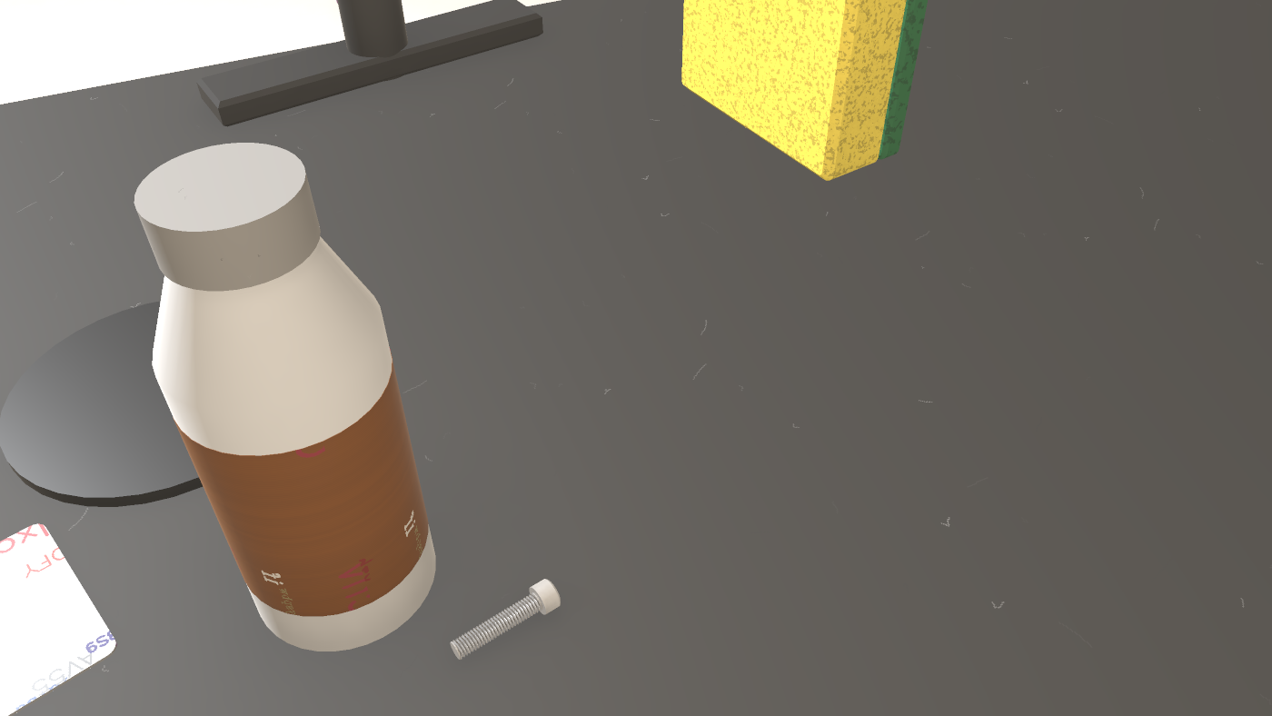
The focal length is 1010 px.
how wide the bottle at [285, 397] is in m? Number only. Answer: 0.044
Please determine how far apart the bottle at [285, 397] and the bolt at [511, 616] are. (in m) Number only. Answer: 0.086
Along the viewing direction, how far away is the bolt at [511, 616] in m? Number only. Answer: 0.248
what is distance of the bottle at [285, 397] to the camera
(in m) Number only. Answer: 0.193
